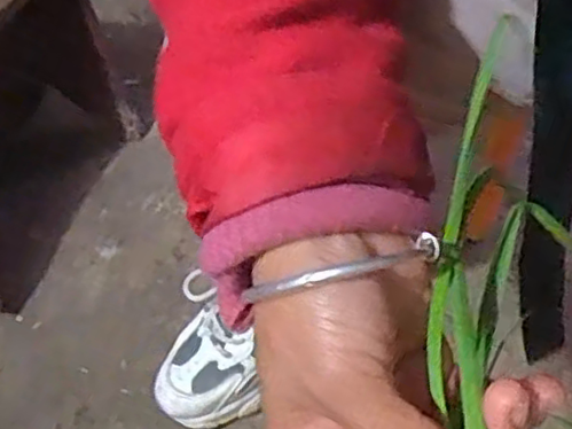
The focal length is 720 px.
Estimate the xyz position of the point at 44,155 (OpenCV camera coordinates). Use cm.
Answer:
(-31.2, -7.6, 90.9)

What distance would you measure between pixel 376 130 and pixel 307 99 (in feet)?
0.082

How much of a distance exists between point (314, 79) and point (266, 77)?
1.6cm

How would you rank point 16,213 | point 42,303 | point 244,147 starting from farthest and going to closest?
point 16,213, point 42,303, point 244,147

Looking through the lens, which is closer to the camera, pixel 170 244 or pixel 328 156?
pixel 328 156

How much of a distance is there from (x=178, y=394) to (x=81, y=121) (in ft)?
1.465

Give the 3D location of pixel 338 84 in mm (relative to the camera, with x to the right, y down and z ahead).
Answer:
(17, -43, 238)

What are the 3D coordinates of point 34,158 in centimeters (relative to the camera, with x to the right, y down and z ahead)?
(-32.4, -7.2, 91.0)

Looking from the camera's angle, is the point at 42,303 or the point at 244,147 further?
the point at 42,303

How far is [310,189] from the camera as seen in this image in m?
0.219

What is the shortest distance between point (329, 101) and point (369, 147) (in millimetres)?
20

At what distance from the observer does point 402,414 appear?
0.199 m

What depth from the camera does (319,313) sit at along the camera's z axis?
20.5 cm

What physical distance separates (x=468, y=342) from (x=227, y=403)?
433 mm

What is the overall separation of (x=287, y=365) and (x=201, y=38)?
121mm

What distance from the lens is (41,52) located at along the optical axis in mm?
988

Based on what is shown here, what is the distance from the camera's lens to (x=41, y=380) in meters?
0.698

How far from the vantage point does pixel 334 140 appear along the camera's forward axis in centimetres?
22.7

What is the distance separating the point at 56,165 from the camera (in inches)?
35.22

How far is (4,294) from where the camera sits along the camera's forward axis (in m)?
0.765

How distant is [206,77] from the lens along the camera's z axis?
0.251m

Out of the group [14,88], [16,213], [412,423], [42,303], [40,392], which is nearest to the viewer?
[412,423]
